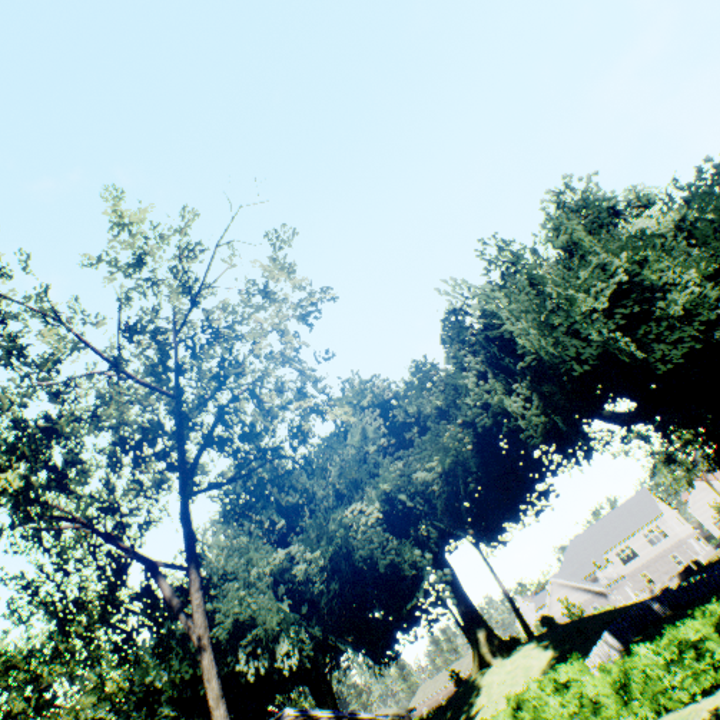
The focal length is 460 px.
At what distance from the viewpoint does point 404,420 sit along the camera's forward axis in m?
48.9

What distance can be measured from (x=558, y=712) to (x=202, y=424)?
18460 millimetres

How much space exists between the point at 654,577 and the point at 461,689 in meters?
39.8

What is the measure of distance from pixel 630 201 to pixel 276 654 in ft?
140

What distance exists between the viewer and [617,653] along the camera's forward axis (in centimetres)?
2951

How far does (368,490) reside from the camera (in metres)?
36.8

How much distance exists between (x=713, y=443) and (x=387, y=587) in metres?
38.3

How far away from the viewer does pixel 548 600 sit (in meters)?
68.6

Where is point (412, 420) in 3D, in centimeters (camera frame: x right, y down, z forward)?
(524, 609, 4765)

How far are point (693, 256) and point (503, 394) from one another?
504 inches

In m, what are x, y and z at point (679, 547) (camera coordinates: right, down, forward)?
(43.96, 25.88, 68.19)

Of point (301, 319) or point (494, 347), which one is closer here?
point (301, 319)

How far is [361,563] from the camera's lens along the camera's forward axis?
103 ft

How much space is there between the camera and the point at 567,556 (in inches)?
3139

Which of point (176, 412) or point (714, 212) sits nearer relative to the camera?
point (176, 412)

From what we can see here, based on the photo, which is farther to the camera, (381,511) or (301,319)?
(381,511)

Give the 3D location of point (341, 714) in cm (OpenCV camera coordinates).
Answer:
(-109, 1872, 2514)

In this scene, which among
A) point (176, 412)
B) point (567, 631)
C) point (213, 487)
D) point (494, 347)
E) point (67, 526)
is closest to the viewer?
point (176, 412)

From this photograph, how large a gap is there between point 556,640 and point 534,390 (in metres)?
23.7

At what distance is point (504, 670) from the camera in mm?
40697

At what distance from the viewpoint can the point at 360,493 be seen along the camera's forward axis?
3657cm

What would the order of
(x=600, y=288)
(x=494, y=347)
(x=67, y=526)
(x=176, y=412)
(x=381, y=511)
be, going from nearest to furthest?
(x=176, y=412)
(x=67, y=526)
(x=600, y=288)
(x=494, y=347)
(x=381, y=511)

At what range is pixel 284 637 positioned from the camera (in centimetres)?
3167
